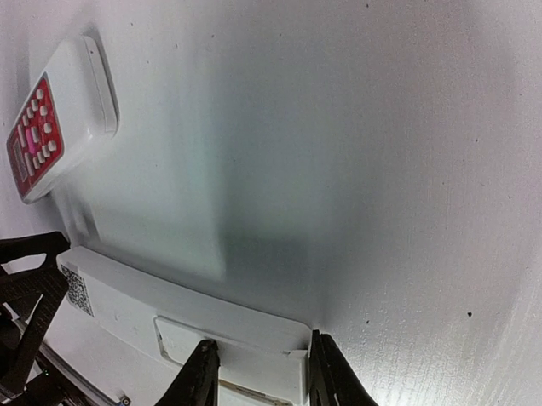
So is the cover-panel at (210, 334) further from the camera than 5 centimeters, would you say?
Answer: yes
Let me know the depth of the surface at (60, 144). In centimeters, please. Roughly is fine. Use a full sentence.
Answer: The distance between the lens and the surface at (60, 144) is 11 centimeters.
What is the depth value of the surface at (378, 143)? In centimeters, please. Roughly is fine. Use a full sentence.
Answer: Looking through the camera, the surface at (378, 143) is about 7 centimeters away.
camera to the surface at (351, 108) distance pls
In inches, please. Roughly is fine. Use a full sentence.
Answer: Looking through the camera, the surface at (351, 108) is about 3 inches away.
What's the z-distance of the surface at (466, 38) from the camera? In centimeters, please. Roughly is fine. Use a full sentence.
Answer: The surface at (466, 38) is at a depth of 5 centimeters.
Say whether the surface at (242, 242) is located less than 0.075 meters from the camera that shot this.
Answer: no
